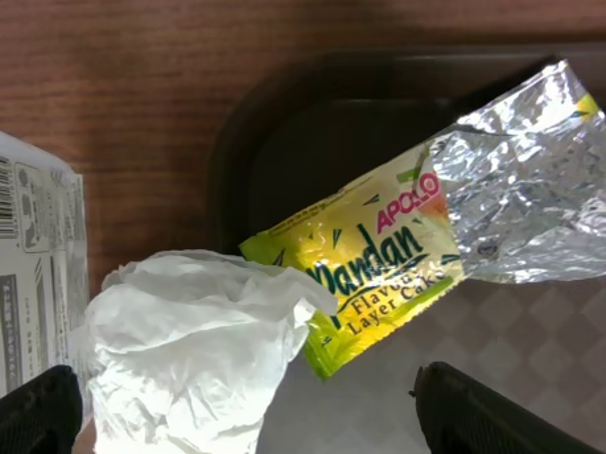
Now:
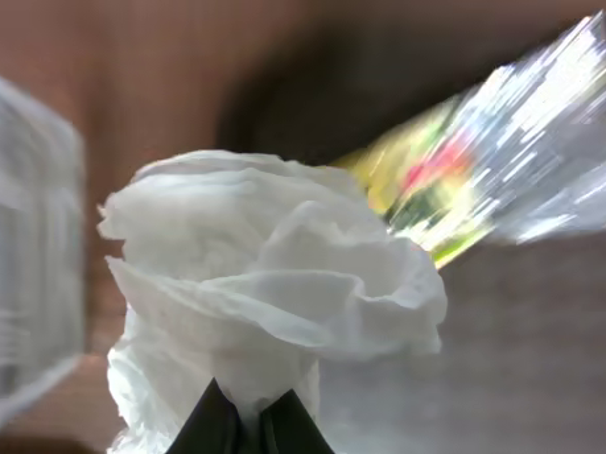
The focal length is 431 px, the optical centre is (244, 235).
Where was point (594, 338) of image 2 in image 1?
out of view
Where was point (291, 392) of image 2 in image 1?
on the gripper
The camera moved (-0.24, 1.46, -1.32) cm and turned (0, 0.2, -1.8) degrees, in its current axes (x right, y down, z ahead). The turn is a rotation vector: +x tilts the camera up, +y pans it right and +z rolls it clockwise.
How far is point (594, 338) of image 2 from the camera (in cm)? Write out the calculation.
Match in image 1: out of view, so can't triangulate
Depth ≈ 16.8 cm
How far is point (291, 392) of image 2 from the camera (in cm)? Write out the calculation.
Match in image 1: it moves with the camera, so can't triangulate
Depth ≈ 7.8 cm
